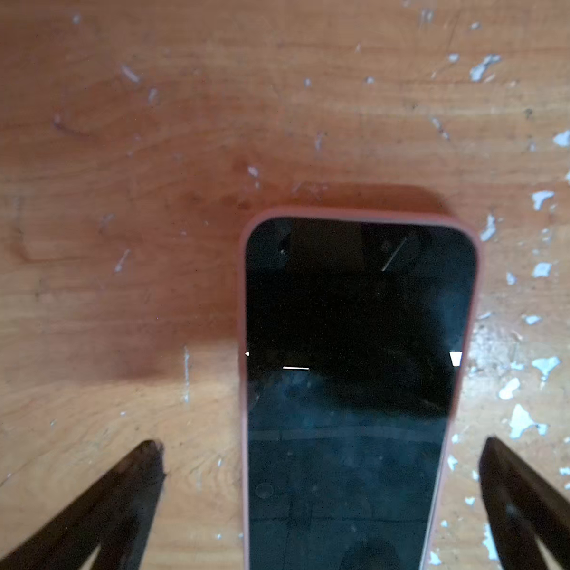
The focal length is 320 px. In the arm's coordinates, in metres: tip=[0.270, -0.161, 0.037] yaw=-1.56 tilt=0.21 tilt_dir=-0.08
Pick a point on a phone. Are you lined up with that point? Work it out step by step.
Phone: pixel (356, 369)
Going straight down, the gripper lands at: (311, 413)
Offset right in the picture ≈ 0.015 m
Offset up in the picture ≈ 0.016 m
Picture right, in the arm's axes = (cos(yaw), sin(yaw)) = (cos(-1.56), sin(-1.56)) = (0.011, -1.000)
Picture up, in the arm's axes = (-sin(yaw), cos(yaw)) = (1.000, 0.011)
Move = offset right × picture right + offset up × picture up = 0.015 × (0.011, -1.000) + 0.016 × (1.000, 0.011) = (0.016, -0.015) m
Target = tip + move = (0.270, -0.161) + (0.016, -0.015) = (0.286, -0.176) m
Length of the move = √(0.016² + (-0.015)²) = 0.022 m
Lined up (within 0.02 m)? 0.022 ≥ 0.02, so no
